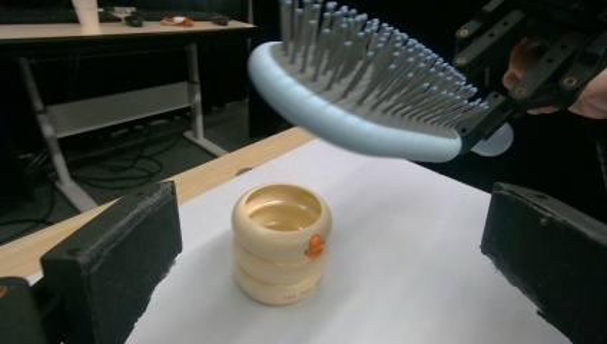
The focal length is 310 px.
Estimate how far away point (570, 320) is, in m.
0.065
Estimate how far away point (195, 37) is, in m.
1.147
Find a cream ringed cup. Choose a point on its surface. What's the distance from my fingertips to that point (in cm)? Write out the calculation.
Where the fingertips would meet: pixel (330, 192), depth ≈ 11.4 cm
Cream ringed cup: pixel (281, 242), depth ≈ 28.1 cm
Forward = object depth - fingertip depth = 28.1 - 11.4 = 16.7 cm
Right of the fingertips ≈ -3.0 cm
Down from the fingertips ≈ 5.6 cm
Total distance = sqrt(forward^2 + right^2 + down^2) = sqrt(16.7^2 + (-3.0)^2 + 5.6^2) = 17.9 cm
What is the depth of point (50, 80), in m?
1.353
